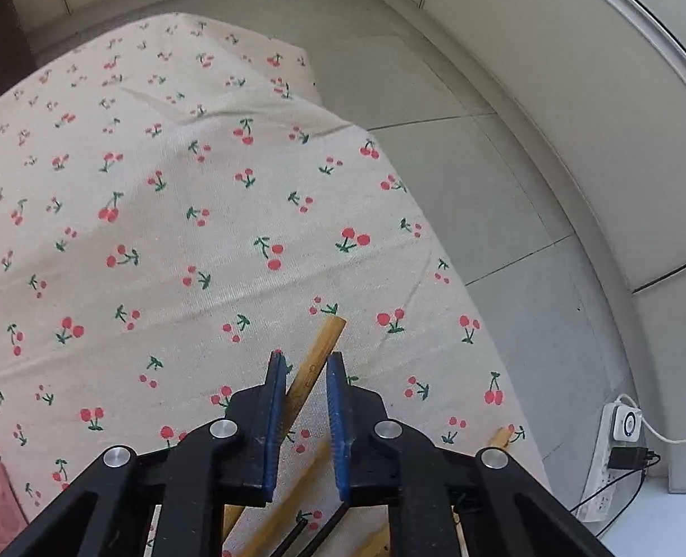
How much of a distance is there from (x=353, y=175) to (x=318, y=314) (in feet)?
0.27

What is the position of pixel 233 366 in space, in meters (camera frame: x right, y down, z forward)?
(-0.047, 0.038, 0.143)

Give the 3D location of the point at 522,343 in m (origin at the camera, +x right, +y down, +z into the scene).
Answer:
(0.271, 0.096, 0.462)

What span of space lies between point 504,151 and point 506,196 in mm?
113

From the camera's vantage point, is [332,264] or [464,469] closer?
[464,469]

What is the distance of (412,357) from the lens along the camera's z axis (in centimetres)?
15.8

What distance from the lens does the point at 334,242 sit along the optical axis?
0.17 m

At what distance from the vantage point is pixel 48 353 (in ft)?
0.41

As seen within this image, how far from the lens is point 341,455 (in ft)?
0.25

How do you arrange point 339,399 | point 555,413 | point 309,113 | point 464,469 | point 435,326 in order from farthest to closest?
point 555,413 → point 309,113 → point 435,326 → point 339,399 → point 464,469

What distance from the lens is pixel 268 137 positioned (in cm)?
18.6

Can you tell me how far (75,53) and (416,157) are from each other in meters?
0.50

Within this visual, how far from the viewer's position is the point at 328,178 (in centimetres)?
18.5

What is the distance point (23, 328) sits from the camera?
12.2 centimetres

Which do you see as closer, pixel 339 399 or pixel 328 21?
pixel 339 399

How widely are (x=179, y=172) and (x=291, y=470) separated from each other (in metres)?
0.16

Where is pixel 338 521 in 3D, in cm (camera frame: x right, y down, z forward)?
(0.1, 10.7, 12.5)

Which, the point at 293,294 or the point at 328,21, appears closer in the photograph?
the point at 293,294

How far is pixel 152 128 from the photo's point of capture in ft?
0.55

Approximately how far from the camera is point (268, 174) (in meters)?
0.18

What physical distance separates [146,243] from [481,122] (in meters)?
0.67

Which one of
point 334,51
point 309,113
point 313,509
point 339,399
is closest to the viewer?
point 339,399

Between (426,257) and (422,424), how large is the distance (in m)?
0.08
